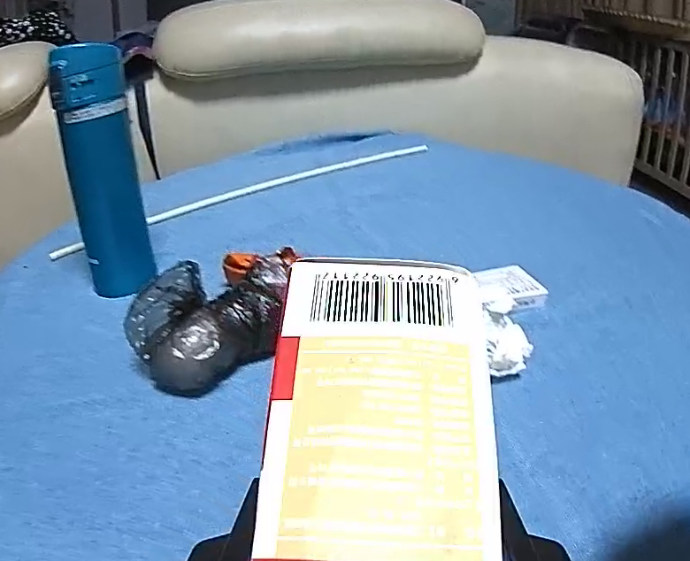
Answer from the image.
### Next: the spot at pixel (409, 399) or the spot at pixel (53, 459), which is closer to the camera? Tell me briefly.
The nearer one is the spot at pixel (409, 399).

### Could you estimate how far the spot at pixel (141, 469) is from the camera, in cm? Roughly is fine. Tell me briefly.
Approximately 28 centimeters.

### How much is the distance from the spot at pixel (141, 469) to the spot at pixel (53, 459), in cm? Roughly is fine. Tell me briefly.
Close to 6 centimeters.

### Find the depth of the spot at pixel (186, 411). Report lengths in cm. Roughly is fine. Tell me briefly.
I'd say 33 centimeters.

### Of the spot at pixel (140, 378) and the spot at pixel (639, 96), which has the smaller depth? Tell me briefly.
The spot at pixel (140, 378) is closer.

### Along the viewing direction, how far away is the spot at pixel (597, 470), in cm? Roughly is fine. Tell me briefly.
Roughly 27 centimeters from the viewpoint.

